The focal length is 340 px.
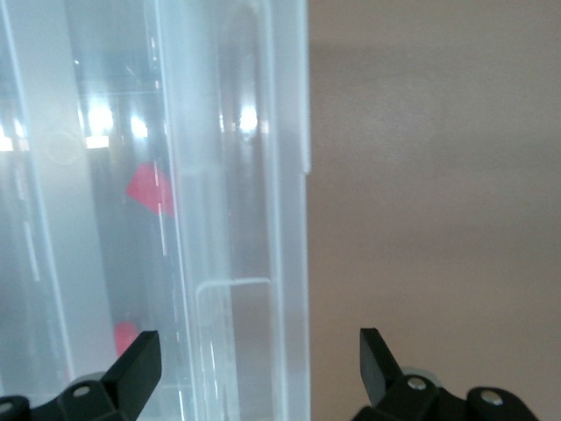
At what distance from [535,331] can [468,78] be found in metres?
0.28

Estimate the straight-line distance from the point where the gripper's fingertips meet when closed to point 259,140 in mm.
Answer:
206

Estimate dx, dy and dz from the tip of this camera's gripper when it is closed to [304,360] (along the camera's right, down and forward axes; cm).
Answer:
(3.4, 10.0, 19.7)

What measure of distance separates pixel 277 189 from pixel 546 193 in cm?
27.3

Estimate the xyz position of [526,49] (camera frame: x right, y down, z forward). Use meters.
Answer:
(0.228, -0.152, 0.314)

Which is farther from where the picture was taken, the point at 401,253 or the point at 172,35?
the point at 401,253

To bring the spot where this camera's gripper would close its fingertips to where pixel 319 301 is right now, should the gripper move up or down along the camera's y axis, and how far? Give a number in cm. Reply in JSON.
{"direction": "down", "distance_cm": 3.4}

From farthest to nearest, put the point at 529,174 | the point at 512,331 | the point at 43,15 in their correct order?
the point at 512,331
the point at 529,174
the point at 43,15

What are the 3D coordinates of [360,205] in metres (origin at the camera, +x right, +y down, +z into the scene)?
(0.078, -0.006, 0.339)

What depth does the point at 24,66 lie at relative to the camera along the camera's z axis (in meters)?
0.28

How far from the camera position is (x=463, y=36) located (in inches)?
12.23

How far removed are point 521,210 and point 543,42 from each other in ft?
0.52

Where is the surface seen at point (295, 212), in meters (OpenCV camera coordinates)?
(0.013, 0.001, 0.332)

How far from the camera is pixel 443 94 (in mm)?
320

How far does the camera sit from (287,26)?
0.967 ft

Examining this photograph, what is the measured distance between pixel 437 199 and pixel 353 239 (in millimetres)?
93

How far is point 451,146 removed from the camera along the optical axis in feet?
1.08

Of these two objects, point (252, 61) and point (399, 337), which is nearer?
point (252, 61)

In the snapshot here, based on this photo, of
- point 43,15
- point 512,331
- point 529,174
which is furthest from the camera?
point 512,331

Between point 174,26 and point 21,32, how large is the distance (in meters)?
0.12

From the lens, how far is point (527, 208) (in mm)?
343

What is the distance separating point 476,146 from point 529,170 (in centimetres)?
6.2

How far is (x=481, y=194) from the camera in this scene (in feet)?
1.11

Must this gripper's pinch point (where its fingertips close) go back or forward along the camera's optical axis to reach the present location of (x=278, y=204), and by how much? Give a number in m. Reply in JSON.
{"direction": "forward", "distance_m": 0.170}

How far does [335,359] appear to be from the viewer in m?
0.37

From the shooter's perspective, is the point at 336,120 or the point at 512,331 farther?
the point at 512,331

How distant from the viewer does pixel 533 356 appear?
0.37m
